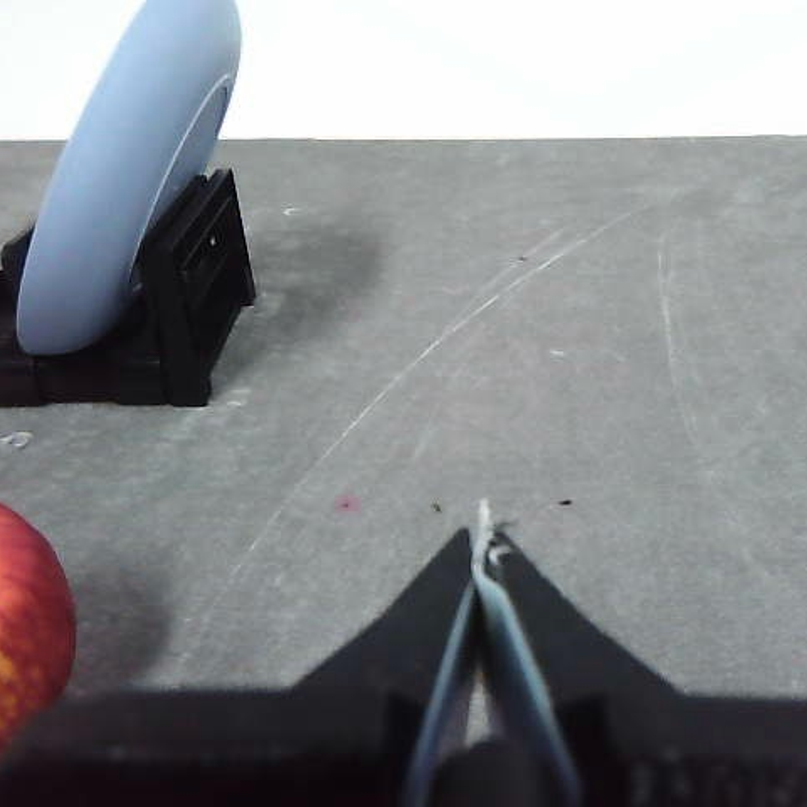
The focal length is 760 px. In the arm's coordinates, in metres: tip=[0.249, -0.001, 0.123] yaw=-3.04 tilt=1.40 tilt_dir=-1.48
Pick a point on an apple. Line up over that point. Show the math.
Apple: pixel (4, 621)
Where the gripper would land: below the image
Error right in the image: about -0.119 m
Error up in the image: about 0.035 m
Image right, in the arm's axes = (cos(yaw), sin(yaw)) = (cos(-3.04), sin(-3.04)) = (-0.995, -0.101)
Image up, in the arm's axes = (-sin(yaw), cos(yaw)) = (0.101, -0.995)
Move = error right * image right + error up * image up = -0.119 * (-0.995, -0.101) + 0.035 * (0.101, -0.995) = (0.122, -0.023) m
New position = tip + move = (0.249, -0.001) + (0.122, -0.023) = (0.371, -0.024) m
Length of the move = sqrt(0.122^2 + (-0.023)^2) = 0.124 m
Lined up before moving (within 0.02 m)? 0.124 >= 0.02, so no
